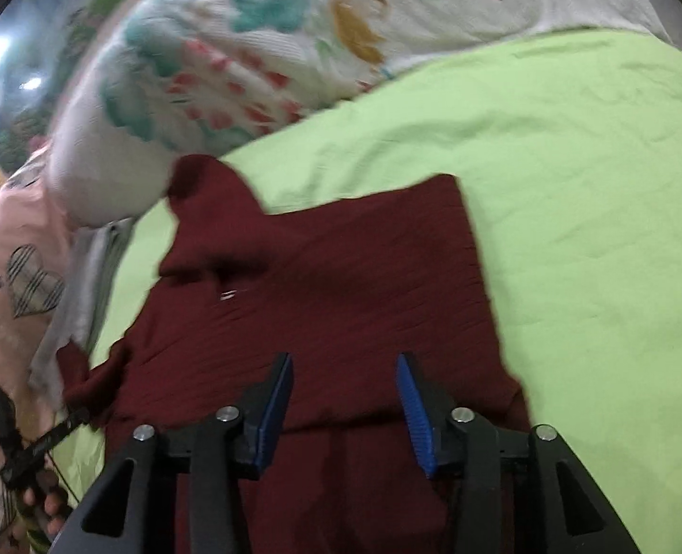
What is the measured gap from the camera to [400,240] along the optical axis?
191 mm

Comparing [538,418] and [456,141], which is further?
[456,141]

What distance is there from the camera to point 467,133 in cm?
22.5

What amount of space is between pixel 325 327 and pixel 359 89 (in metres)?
0.351

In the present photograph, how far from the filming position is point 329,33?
1.007ft

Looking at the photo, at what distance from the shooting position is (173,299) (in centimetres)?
33.6

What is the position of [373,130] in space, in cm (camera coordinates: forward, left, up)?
(28.6, -3.5, 16.0)

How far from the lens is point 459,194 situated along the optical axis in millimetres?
187

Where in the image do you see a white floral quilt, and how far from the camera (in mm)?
(252,67), 337 mm

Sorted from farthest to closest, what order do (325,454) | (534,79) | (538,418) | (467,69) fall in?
(467,69)
(534,79)
(325,454)
(538,418)

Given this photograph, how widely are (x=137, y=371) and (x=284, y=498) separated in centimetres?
27.8

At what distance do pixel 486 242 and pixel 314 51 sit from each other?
0.362 m

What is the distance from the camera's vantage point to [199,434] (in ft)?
0.212

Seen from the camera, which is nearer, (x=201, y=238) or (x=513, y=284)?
(x=513, y=284)

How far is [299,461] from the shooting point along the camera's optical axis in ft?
0.507

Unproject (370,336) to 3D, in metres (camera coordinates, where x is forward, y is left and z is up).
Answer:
(0.173, -0.018, -0.036)

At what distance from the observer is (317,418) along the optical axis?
15.9 centimetres

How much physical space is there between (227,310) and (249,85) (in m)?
0.338

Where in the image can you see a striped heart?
(29, 280)
